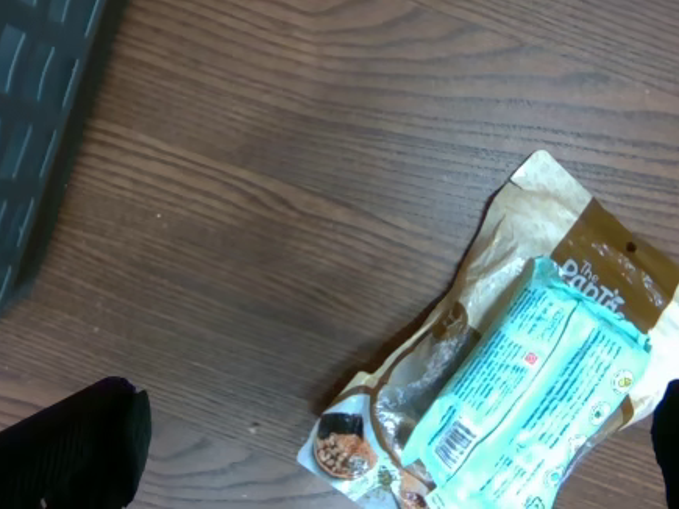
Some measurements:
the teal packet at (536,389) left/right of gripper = right
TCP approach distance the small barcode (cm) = 11.2
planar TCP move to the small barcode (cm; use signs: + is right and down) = [3.7, 13.6]
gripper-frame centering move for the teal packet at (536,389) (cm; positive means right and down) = [7.6, 11.0]
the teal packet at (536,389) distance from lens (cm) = 25.1
